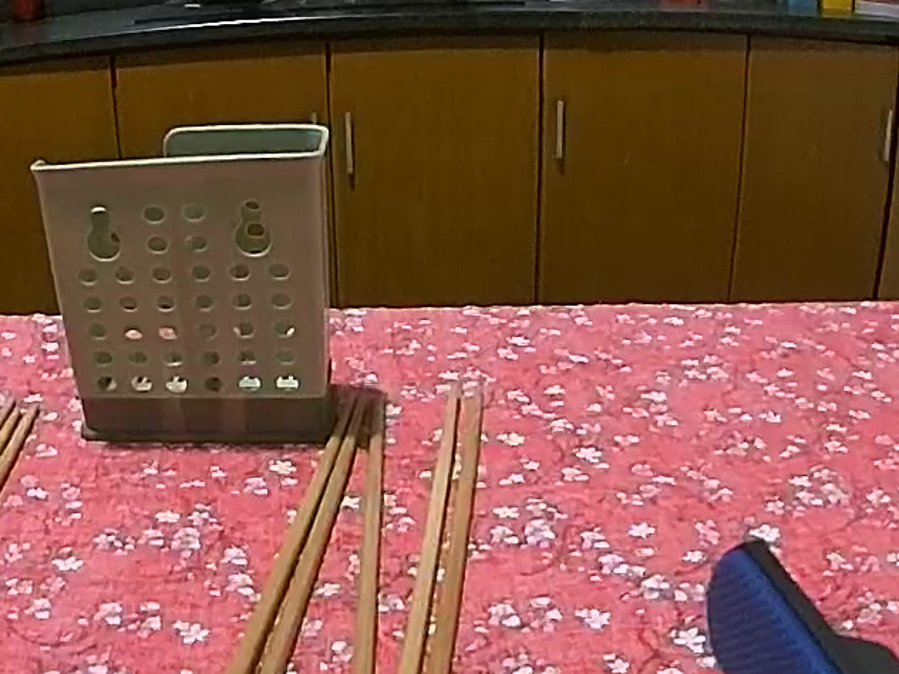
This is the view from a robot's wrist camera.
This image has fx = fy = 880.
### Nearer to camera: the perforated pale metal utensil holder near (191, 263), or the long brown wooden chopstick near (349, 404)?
perforated pale metal utensil holder

